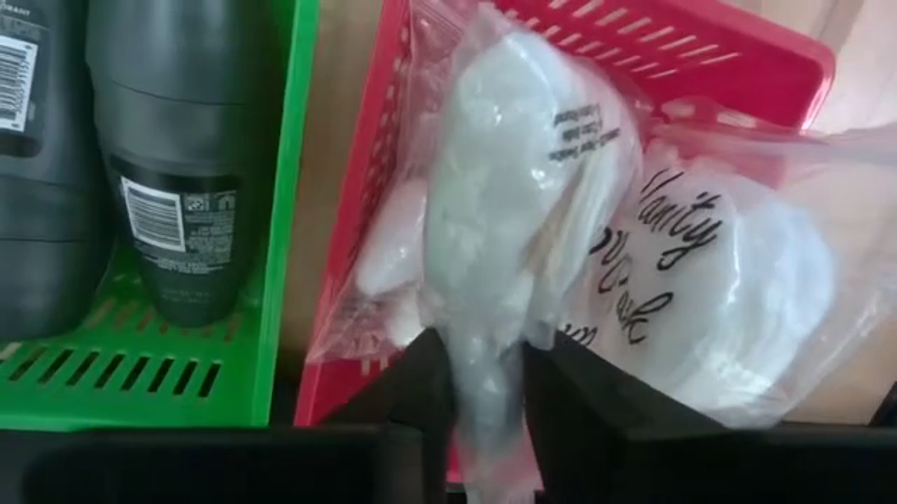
> Based on this wrist cam shot, is the green basket @ (135, 371) left of where the TCP is now? Yes or no?
yes
> If the end effector travels 0.9cm straight along where it's pointed, does it stop short of the green basket @ (135, 371)? Yes or no?
yes
> Camera frame question: should the TCP go up or down to point at the green basket @ (135, 371)?
down
